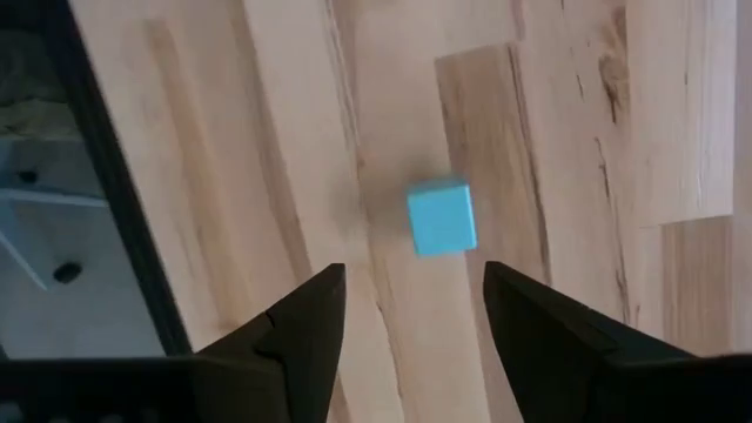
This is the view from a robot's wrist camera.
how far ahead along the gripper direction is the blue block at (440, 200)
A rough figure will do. around 7 cm
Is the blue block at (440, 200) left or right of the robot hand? right
